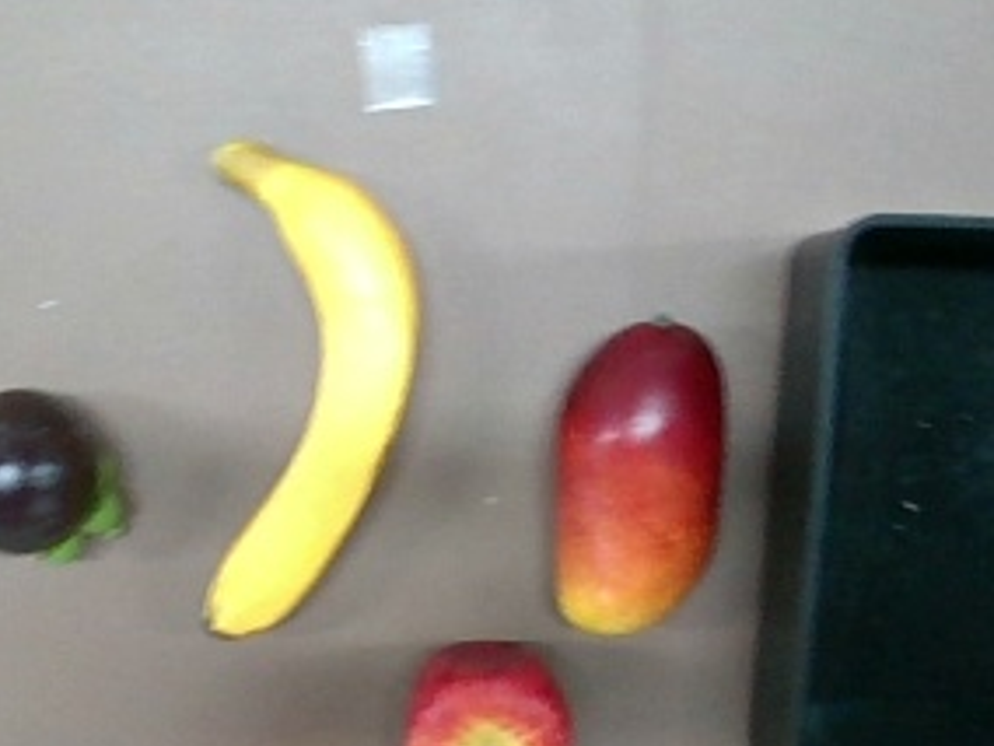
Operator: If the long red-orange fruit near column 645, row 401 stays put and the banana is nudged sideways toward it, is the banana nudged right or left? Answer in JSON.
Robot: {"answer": "right"}
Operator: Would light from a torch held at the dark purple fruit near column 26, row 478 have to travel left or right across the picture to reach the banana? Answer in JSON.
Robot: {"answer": "right"}
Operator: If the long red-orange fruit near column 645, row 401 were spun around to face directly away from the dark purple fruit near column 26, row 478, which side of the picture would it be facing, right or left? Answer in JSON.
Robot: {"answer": "right"}
